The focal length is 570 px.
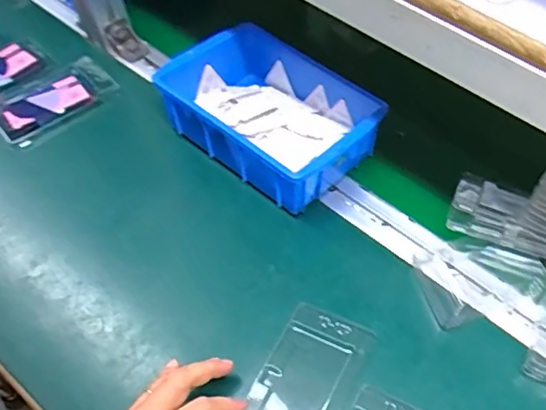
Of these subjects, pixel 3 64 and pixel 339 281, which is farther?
pixel 3 64

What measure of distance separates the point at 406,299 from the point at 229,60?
322 millimetres

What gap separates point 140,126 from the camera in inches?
25.32

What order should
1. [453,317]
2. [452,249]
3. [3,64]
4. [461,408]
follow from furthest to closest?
[3,64]
[452,249]
[453,317]
[461,408]

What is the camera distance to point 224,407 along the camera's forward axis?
1.329ft

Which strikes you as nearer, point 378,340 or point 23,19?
point 378,340

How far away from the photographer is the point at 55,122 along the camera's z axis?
0.64m

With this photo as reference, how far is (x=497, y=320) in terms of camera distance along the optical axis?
1.514 ft

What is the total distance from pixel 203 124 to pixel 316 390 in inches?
10.55

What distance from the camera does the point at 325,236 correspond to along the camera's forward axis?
0.54m

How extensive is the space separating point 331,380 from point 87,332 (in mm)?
209

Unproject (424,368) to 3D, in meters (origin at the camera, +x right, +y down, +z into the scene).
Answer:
(0.125, 0.135, 0.446)

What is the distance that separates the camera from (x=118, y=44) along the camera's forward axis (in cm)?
72.8

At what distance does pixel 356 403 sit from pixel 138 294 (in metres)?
0.22

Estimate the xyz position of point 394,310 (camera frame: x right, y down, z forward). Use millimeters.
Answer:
(106, 92, 480)

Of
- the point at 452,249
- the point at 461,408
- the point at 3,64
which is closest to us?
the point at 461,408

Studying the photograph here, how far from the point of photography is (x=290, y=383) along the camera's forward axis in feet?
1.47

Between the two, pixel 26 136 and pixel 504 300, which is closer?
pixel 504 300

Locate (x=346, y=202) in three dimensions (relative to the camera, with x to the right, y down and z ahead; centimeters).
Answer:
(7.5, -0.2, 56.8)

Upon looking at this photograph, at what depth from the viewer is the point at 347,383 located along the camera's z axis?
44.0 centimetres

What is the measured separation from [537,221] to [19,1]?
0.68 metres

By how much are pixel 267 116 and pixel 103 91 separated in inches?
7.17

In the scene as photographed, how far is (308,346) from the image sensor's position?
1.520 ft
